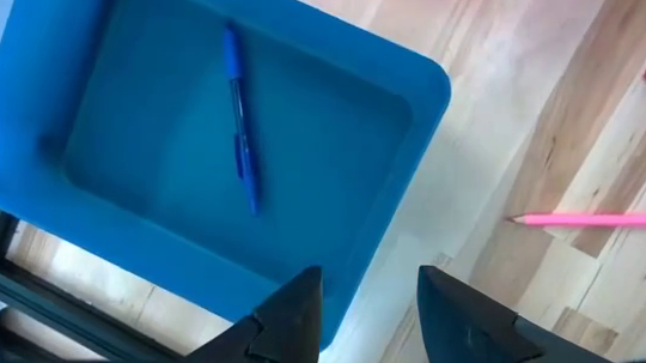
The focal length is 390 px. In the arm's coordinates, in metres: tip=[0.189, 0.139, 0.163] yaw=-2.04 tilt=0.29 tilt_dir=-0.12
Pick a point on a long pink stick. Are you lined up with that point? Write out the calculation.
Long pink stick: at (558, 219)
Where the gripper would land: (379, 235)
Error right in the image: about 0.127 m
Error up in the image: about 0.004 m
Image right, in the arm's axes = (cos(yaw), sin(yaw)) = (cos(-2.04), sin(-2.04)) = (-0.452, -0.892)
Image up, in the arm's axes = (-sin(yaw), cos(yaw)) = (0.892, -0.452)
Move = error right * image right + error up * image up = 0.127 * (-0.452, -0.892) + 0.004 * (0.892, -0.452) = (-0.054, -0.115) m
Target = tip + move = (0.189, 0.139) + (-0.054, -0.115) = (0.135, 0.024) m
Length of the move = sqrt((-0.054)^2 + (-0.115)^2) = 0.127 m
Lined up (within 0.02 m)? 0.127 >= 0.02, so no
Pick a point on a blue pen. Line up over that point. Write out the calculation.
Blue pen: at (244, 152)
Where the gripper would land: (379, 235)
Error right in the image: about -0.098 m
Error up in the image: about 0.052 m
Image right, in the arm's axes = (cos(yaw), sin(yaw)) = (cos(-2.04), sin(-2.04)) = (-0.452, -0.892)
Image up, in the arm's axes = (-sin(yaw), cos(yaw)) = (0.892, -0.452)
Move = error right * image right + error up * image up = -0.098 * (-0.452, -0.892) + 0.052 * (0.892, -0.452) = (0.091, 0.064) m
Target = tip + move = (0.189, 0.139) + (0.091, 0.064) = (0.280, 0.203) m
Length of the move = sqrt(0.091^2 + 0.064^2) = 0.111 m
Lined up to begin with (within 0.02 m)? 0.111 >= 0.02, so no
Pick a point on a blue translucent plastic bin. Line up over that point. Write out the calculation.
Blue translucent plastic bin: at (101, 155)
Where the gripper would land: (379, 235)
Error right in the image: about -0.215 m
Error up in the image: about 0.053 m
Image right, in the arm's axes = (cos(yaw), sin(yaw)) = (cos(-2.04), sin(-2.04)) = (-0.452, -0.892)
Image up, in the arm's axes = (-sin(yaw), cos(yaw)) = (0.892, -0.452)
Move = error right * image right + error up * image up = -0.215 * (-0.452, -0.892) + 0.053 * (0.892, -0.452) = (0.144, 0.168) m
Target = tip + move = (0.189, 0.139) + (0.144, 0.168) = (0.333, 0.307) m
Length of the move = sqrt(0.144^2 + 0.168^2) = 0.221 m
Lined up to begin with (within 0.02 m)? 0.221 >= 0.02, so no
